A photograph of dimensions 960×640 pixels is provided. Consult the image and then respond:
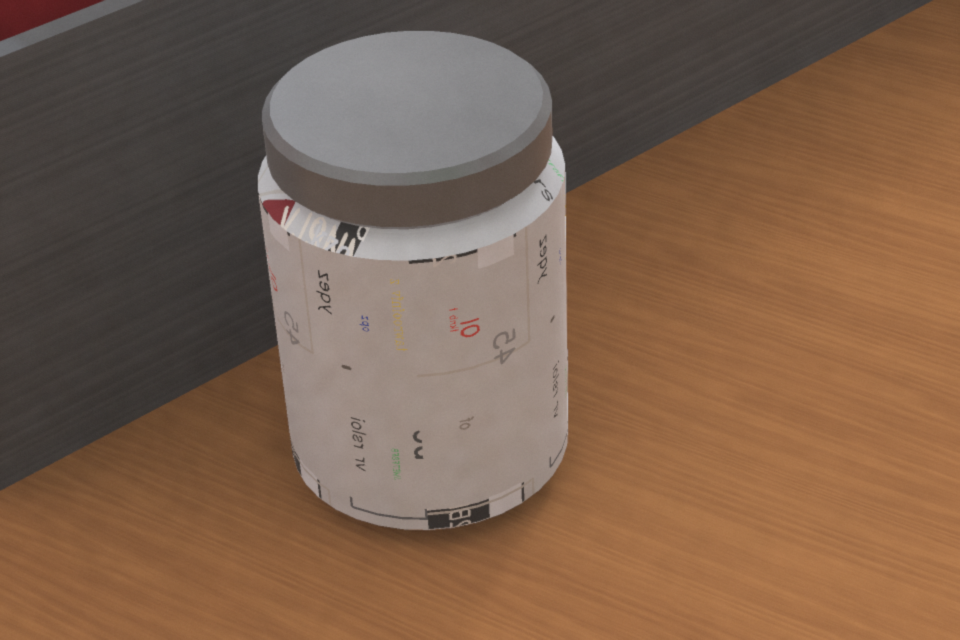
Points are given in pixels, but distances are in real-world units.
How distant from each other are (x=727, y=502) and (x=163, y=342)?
6.19 inches

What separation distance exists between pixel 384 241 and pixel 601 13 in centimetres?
17.7

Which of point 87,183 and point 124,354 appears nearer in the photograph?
point 87,183

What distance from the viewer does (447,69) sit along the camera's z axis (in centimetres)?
44.7

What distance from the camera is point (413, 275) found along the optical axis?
1.389 feet

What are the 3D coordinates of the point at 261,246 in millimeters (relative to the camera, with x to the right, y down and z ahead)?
(-60, -20, 520)

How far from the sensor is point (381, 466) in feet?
1.511

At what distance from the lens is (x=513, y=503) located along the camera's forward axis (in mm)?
476

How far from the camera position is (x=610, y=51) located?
581mm

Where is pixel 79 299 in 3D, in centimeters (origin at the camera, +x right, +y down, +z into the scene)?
(-10.3, -0.5, 48.6)

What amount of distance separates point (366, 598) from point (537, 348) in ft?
0.244

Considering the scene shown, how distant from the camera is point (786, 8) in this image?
63.2cm

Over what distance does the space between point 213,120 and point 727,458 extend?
0.527ft

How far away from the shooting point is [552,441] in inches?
18.85

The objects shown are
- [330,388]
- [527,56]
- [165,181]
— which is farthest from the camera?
[527,56]

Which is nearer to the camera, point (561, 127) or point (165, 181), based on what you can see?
point (165, 181)

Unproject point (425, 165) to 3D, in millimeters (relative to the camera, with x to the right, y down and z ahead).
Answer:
(-12, -34, 414)

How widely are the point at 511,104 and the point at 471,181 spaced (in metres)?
0.027

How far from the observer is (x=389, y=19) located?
0.514m

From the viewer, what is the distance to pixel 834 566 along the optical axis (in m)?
0.465

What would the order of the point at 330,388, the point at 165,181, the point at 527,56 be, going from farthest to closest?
the point at 527,56 → the point at 165,181 → the point at 330,388

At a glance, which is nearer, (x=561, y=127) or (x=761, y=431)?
(x=761, y=431)
